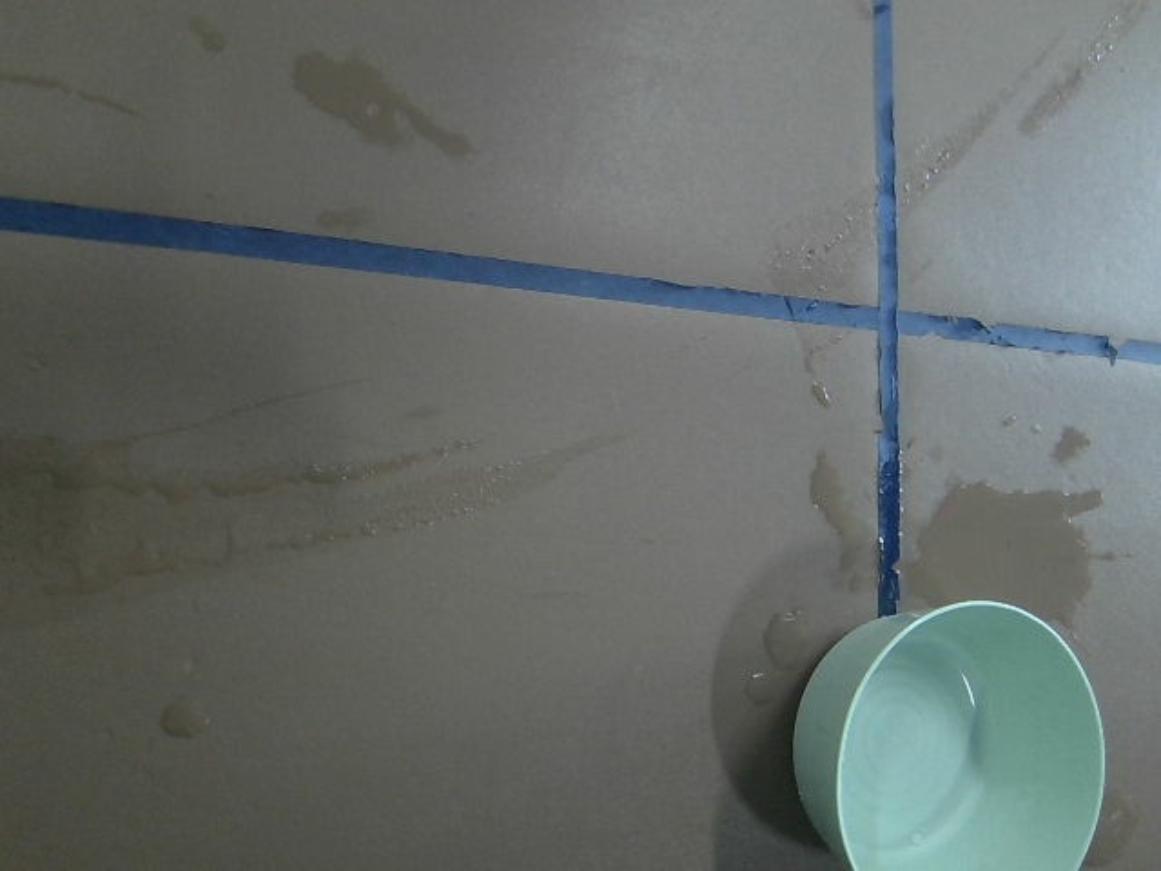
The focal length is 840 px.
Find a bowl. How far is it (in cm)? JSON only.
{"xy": [949, 739], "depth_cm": 34.2}
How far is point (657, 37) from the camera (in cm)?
32.5
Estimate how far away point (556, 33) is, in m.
0.31
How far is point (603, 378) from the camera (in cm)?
30.8
